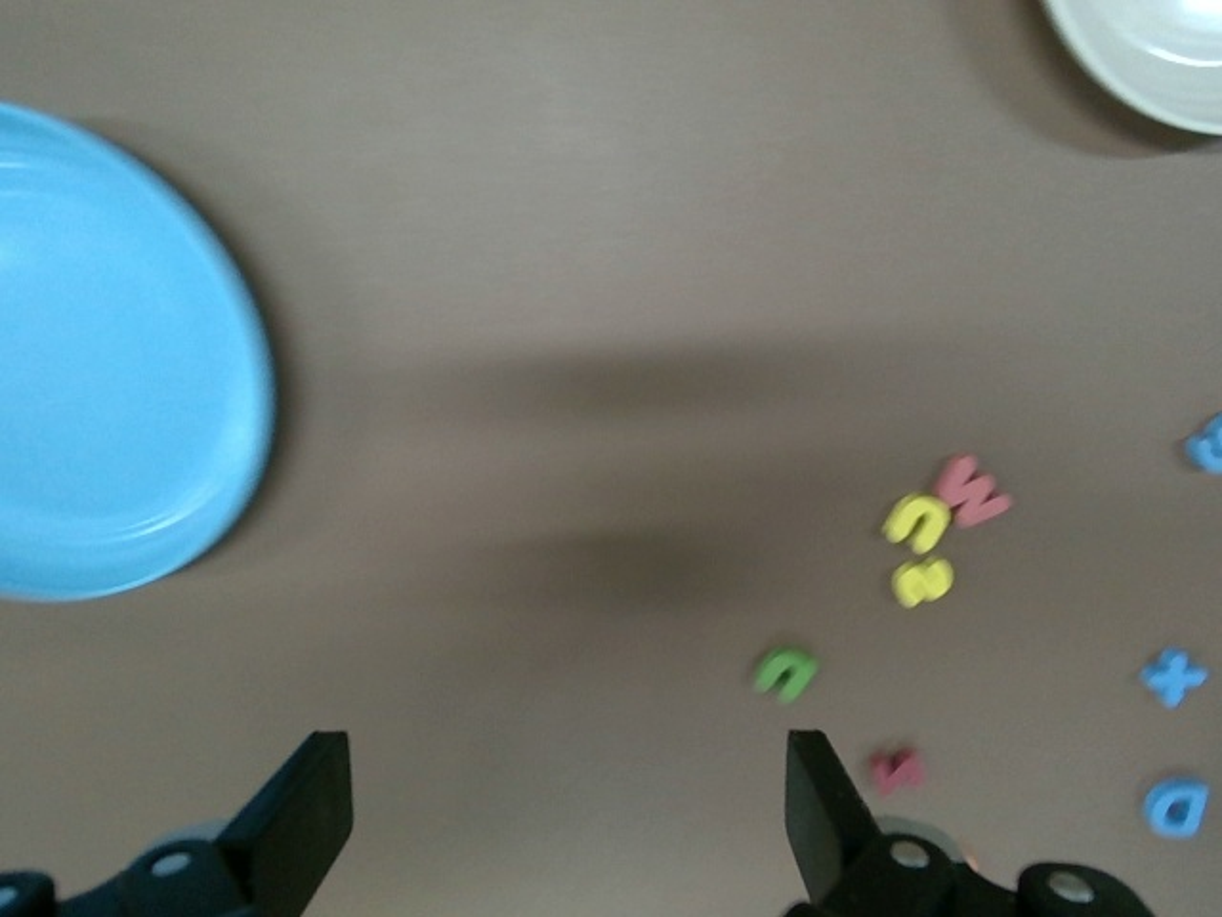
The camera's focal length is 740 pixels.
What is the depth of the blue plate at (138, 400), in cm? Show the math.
Physical size ≈ 17.5 cm
Opposite edges: (136, 163), (136, 585)
Apparent size = 585 - 163 = 422 px
Depth = focal length · physical size / apparent size = 740 · 17.5 / 422 = 30.7 cm
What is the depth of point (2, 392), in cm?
31.3
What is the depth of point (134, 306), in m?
0.30
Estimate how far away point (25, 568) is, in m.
0.32
